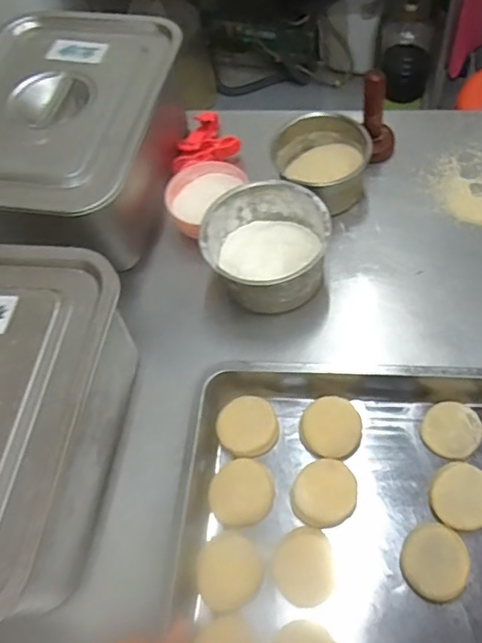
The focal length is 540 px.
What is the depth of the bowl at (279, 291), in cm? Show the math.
Opposite edges: (198, 236), (330, 236)
True size ≈ 16.6 cm
Size in the image = 330 − 198 = 132 px
Depth = focal length × true size / size in the image = 540 × 16.6 / 132 = 67.9 cm
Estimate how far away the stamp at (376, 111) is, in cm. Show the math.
Opposite edges: (368, 71), (384, 161)
True size ≈ 13.0 cm
Size in the image = √((384 − 368)² + (161 − 71)²) = 91 px
Depth = focal length × true size / size in the image = 540 × 13.0 / 91 = 77.1 cm
